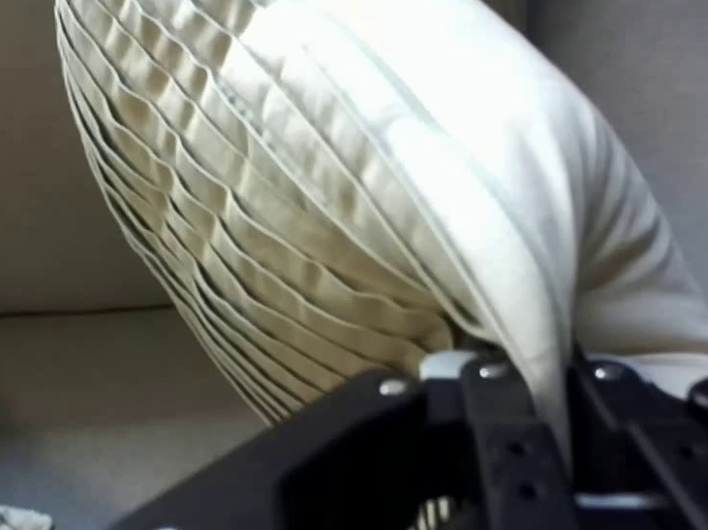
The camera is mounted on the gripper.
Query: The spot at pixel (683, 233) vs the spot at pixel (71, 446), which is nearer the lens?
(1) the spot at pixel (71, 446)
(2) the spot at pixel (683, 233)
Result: (2) the spot at pixel (683, 233)
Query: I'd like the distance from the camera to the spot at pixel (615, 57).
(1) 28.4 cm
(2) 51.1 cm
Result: (2) 51.1 cm
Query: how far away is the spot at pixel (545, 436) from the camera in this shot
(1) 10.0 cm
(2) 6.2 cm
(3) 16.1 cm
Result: (1) 10.0 cm
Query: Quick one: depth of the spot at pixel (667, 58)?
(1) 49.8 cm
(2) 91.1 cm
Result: (1) 49.8 cm
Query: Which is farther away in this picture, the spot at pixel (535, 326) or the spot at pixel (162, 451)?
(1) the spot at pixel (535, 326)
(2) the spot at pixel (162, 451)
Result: (2) the spot at pixel (162, 451)
